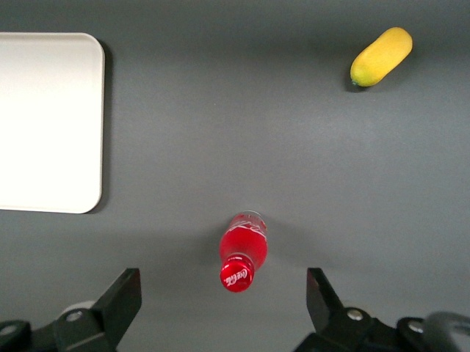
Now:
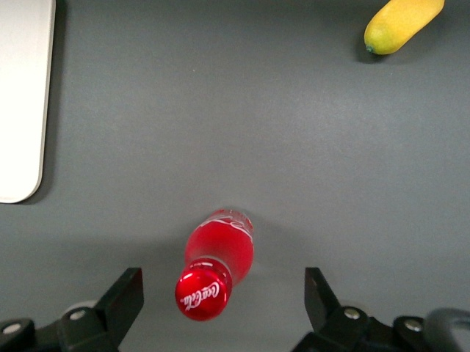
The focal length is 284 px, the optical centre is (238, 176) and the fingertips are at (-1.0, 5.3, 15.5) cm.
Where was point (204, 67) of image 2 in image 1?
[223, 101]
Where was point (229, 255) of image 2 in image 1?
[251, 251]
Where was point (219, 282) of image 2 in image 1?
[247, 269]
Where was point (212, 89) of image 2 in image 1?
[230, 118]
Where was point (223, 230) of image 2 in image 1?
[246, 234]
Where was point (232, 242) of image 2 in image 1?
[252, 242]
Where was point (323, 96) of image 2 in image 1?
[319, 120]
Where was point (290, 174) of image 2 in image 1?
[294, 183]
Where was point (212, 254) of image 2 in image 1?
[241, 251]
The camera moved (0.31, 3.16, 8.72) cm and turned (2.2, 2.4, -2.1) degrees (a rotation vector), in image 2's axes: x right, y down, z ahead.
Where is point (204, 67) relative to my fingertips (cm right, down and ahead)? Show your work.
Same point in image 1: (223, 101)
Lens distortion: small
With the camera's turn undone = (223, 101) rotated by (-2.2, -2.4, 2.1) degrees = (214, 112)
Shift in y = 112 - 67 = 45 px
Pixels from centre = 112 - 176 = -64 px
Depth = (focal length * move down - pixels from centre * move ahead) / shift = (284 * 3.16 - (-64) * 8.72) / 45 = (897.44 - (-558.08)) / 45 = 1455.52 / 45 = 32.3 cm
Right of the camera = (x - centre x) * depth / focal length = (204 - 238) * 32.3 / 284 = -3.9 cm
Down from the camera = (y - centre y) * depth / focal length = (67 - 176) * 32.3 / 284 = -12.4 cm
Offset = (right, down, depth) - fingertips = (-3.9, -12.4, 32.3) - (-1.0, 5.3, 15.5) = (-2.9, -17.7, 16.8) cm
Between the fingers? no
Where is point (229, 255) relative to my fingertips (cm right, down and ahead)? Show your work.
Same point in image 1: (251, 251)
Lens distortion: small
With the camera's turn undone = (251, 251) rotated by (-2.2, -2.4, 2.1) degrees = (236, 263)
Shift in y = 263 - 255 = 8 px, too small to triangulate
Estimated depth ≈ 16.9 cm
Right of the camera = (x - centre x) * depth / focal length = (229 - 238) * 16.9 / 284 = -0.5 cm
Down from the camera = (y - centre y) * depth / focal length = (255 - 176) * 16.9 / 284 = 4.7 cm
Offset = (right, down, depth) - fingertips = (-0.5, 4.7, 16.9) - (-1.0, 5.3, 15.5) = (0.5, -0.6, 1.4) cm
Between the fingers? maybe
